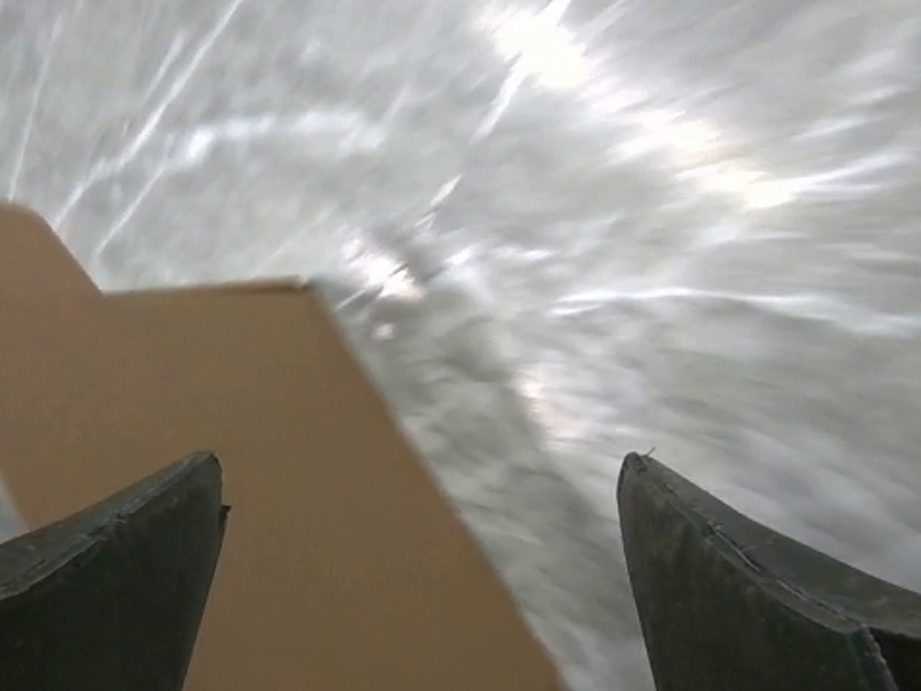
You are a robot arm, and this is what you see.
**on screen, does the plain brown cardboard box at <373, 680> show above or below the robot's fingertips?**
Below.

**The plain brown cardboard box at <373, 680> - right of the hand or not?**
No.

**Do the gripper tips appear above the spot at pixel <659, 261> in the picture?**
No.

